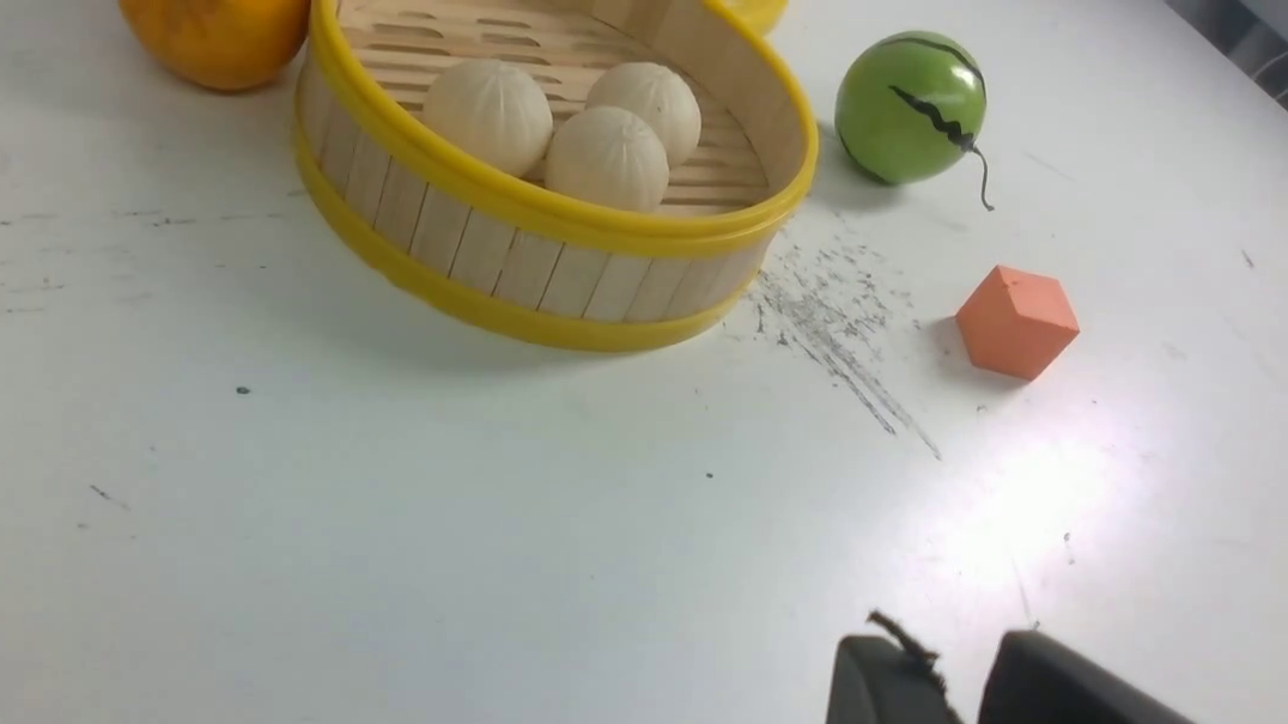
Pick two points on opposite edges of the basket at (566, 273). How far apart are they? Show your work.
Physical size ≈ 21.4 cm
Opposite edges: (302, 175), (812, 175)
Size in pixels = 812 - 302 = 510 px
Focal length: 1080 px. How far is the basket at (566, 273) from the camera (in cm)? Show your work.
Depth = focal length * physical size / size in pixels = 1080 * 21.4 / 510 = 45.3 cm
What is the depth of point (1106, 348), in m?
0.568
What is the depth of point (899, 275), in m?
0.552
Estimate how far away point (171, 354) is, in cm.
38.1
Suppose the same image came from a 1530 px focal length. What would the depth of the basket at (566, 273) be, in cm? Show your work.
Depth = focal length * physical size / size in pixels = 1530 * 21.4 / 510 = 64.2 cm
